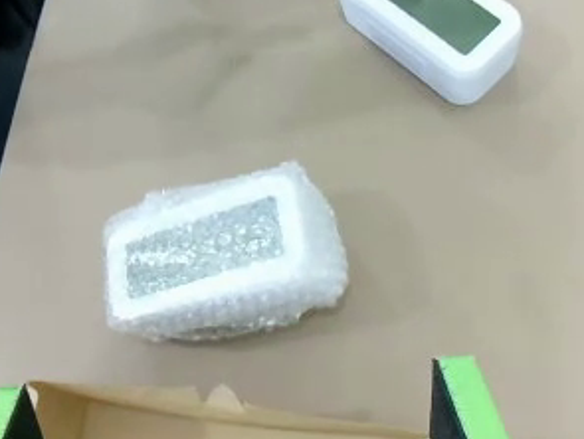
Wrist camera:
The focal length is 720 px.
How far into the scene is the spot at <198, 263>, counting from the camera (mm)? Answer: around 437mm
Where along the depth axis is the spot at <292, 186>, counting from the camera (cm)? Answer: around 43.8cm
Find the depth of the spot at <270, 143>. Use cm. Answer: around 52.8cm
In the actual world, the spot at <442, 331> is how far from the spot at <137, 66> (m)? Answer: around 0.322m
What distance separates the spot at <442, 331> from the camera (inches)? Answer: around 18.1in
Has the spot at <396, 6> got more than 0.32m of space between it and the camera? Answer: yep
